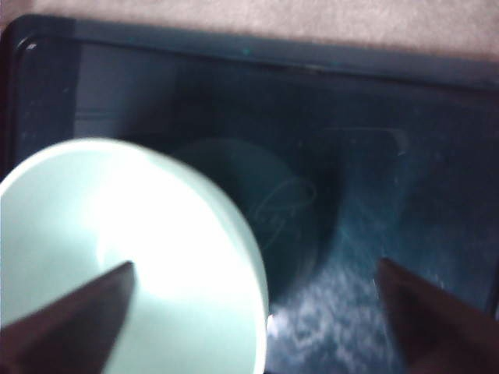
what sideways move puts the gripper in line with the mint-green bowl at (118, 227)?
left: 2.7 inches
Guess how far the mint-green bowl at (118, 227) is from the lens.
6.9 inches
